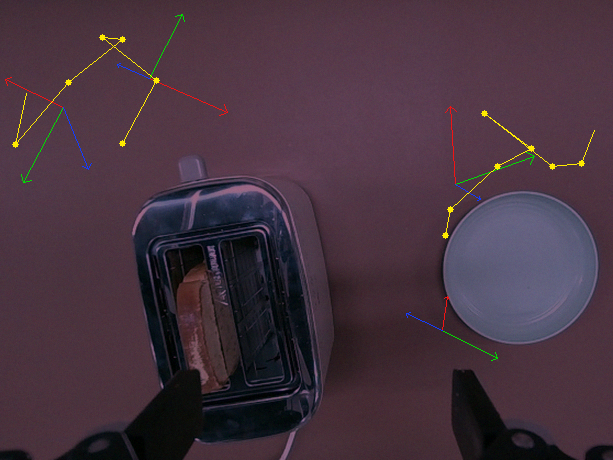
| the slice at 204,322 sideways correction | left by 11.6 cm |
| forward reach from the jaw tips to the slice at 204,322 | 18.9 cm |
